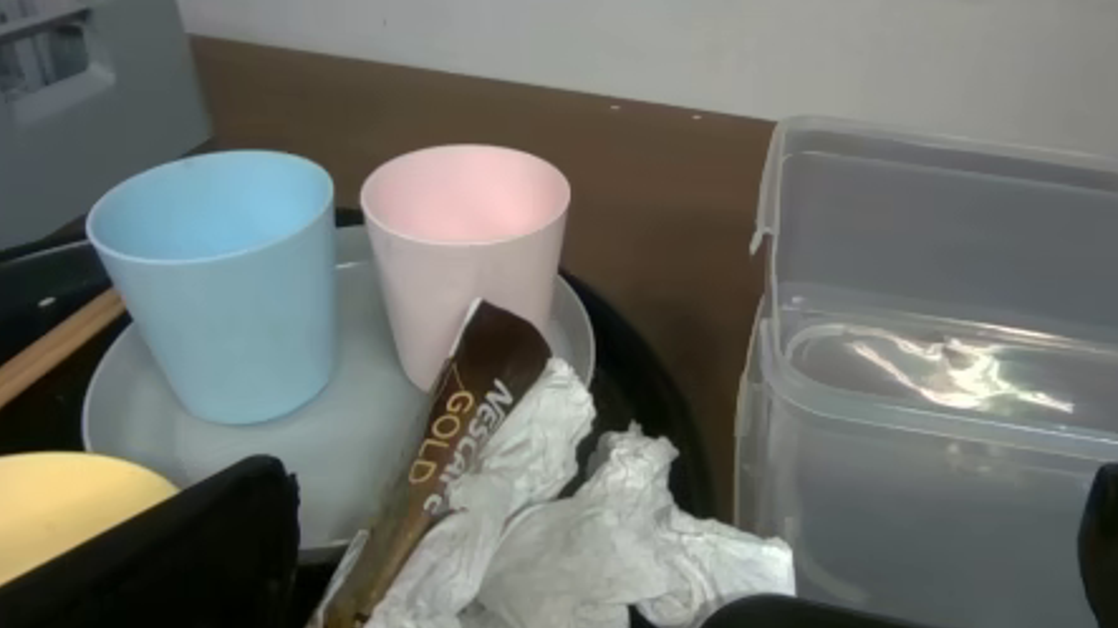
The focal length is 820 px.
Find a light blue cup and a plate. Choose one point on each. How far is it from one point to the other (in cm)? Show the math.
Light blue cup: pixel (213, 228), depth ~ 31.3 cm
Plate: pixel (341, 442), depth ~ 30.7 cm
Gap across the image ~ 9.6 cm
Depth gap = 31.3 - 30.7 = 0.6 cm
Distance = sqrt(gap across the image**2 + depth gap**2) = sqrt(9.6**2 + 0.6**2) = 9.6 cm
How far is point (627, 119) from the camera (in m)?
0.60
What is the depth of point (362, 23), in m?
0.65
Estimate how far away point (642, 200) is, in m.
0.50
